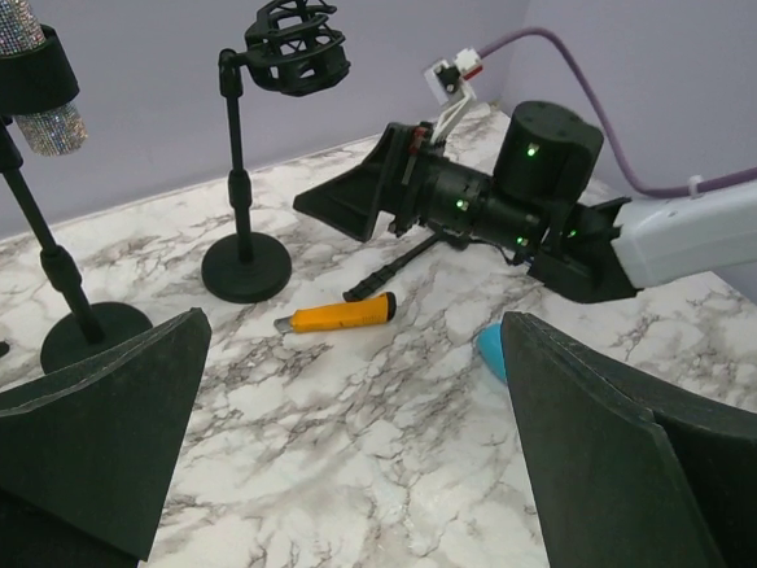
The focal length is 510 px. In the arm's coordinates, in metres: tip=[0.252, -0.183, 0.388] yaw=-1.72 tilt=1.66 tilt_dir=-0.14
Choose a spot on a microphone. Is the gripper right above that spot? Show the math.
Microphone: pixel (0, 22)
Where the gripper would land: below the picture
Gap right in the picture ≈ -0.220 m
Gap up in the picture ≈ 0.222 m
Picture right, in the arm's axes = (cos(yaw), sin(yaw)) = (cos(-1.72), sin(-1.72)) = (-0.149, -0.989)
Picture up, in the arm's axes = (-sin(yaw), cos(yaw)) = (0.989, -0.149)
Move = gap right * picture right + gap up * picture up = -0.220 * (-0.149, -0.989) + 0.222 * (0.989, -0.149) = (0.252, 0.185) m
Target = tip + move = (0.252, -0.183) + (0.252, 0.185) = (0.504, 0.002) m
Length of the move = sqrt(0.252^2 + 0.185^2) = 0.313 m
Lined up (within 0.02 m)? 0.313 >= 0.02, so no
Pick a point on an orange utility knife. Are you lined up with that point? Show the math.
Orange utility knife: pixel (371, 311)
Where the gripper would land: below the picture
Gap right in the picture ≈ 0.036 m
Gap up in the picture ≈ 0.286 m
Picture right, in the arm's axes = (cos(yaw), sin(yaw)) = (cos(-1.72), sin(-1.72)) = (-0.149, -0.989)
Picture up, in the arm's axes = (-sin(yaw), cos(yaw)) = (0.989, -0.149)
Move = gap right * picture right + gap up * picture up = 0.036 * (-0.149, -0.989) + 0.286 * (0.989, -0.149) = (0.277, -0.078) m
Target = tip + move = (0.252, -0.183) + (0.277, -0.078) = (0.529, -0.261) m
Length of the move = sqrt(0.277^2 + (-0.078)^2) = 0.288 m
Lined up (within 0.02 m)? 0.288 >= 0.02, so no
